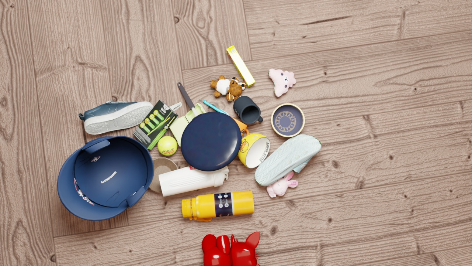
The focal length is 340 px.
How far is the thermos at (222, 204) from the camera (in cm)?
111.4
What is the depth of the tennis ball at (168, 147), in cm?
112.8
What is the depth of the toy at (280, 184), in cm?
114.1
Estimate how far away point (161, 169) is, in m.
1.122
